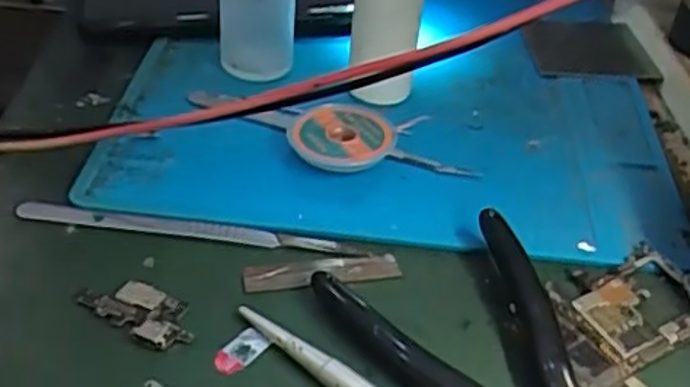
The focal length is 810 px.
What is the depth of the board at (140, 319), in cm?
27.2
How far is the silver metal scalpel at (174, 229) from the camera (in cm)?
30.4
